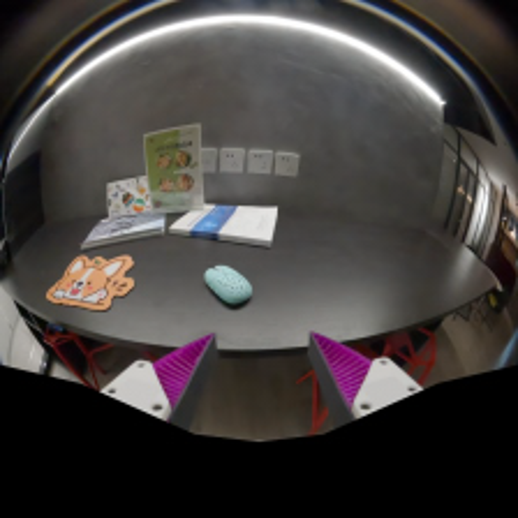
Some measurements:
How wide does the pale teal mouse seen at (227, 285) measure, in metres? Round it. 0.06 m
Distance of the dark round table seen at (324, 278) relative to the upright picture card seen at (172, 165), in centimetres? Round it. 59 cm
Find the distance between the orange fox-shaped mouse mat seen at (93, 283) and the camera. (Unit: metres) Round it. 0.33 m
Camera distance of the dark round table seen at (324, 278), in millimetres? 424 mm
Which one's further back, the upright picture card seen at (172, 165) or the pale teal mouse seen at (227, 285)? the upright picture card
